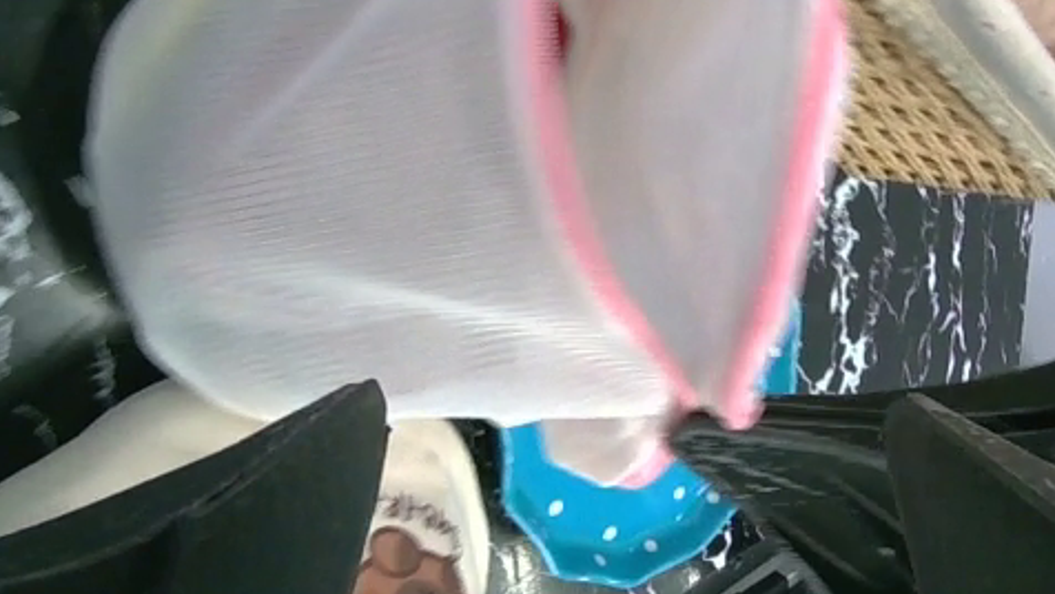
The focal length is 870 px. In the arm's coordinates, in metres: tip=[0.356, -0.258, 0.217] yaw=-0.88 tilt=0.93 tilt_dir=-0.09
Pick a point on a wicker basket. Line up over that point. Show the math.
Wicker basket: at (965, 87)
Spot straight below the gripper: (415, 311)
Gap right in the image ≈ 0.207 m
Gap up in the image ≈ 0.051 m
Image right, in the arm's axes = (cos(yaw), sin(yaw)) = (cos(-0.88), sin(-0.88)) = (0.637, -0.771)
Image up, in the arm's axes = (-sin(yaw), cos(yaw)) = (0.771, 0.637)
Move = gap right × image right + gap up × image up = 0.207 × (0.637, -0.771) + 0.051 × (0.771, 0.637) = (0.171, -0.127) m
Target = tip + move = (0.356, -0.258) + (0.171, -0.127) = (0.527, -0.385) m
Length of the move = √(0.171² + (-0.127)²) = 0.213 m
Lined up before the move (within 0.02 m)? 0.213 ≥ 0.02, so no
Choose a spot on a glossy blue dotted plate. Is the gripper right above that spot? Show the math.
Glossy blue dotted plate: at (599, 535)
Spot straight below the gripper: (415, 311)
Gap right in the image ≈ 0.155 m
Gap up in the image ≈ -0.171 m
Image right, in the arm's axes = (cos(yaw), sin(yaw)) = (cos(-0.88), sin(-0.88)) = (0.637, -0.771)
Image up, in the arm's axes = (-sin(yaw), cos(yaw)) = (0.771, 0.637)
Move = gap right × image right + gap up × image up = 0.155 × (0.637, -0.771) + (-0.171) × (0.771, 0.637) = (-0.033, -0.228) m
Target = tip + move = (0.356, -0.258) + (-0.033, -0.228) = (0.323, -0.486) m
Length of the move = √((-0.033)² + (-0.228)²) = 0.230 m
Lined up (within 0.02 m)? 0.230 ≥ 0.02, so no
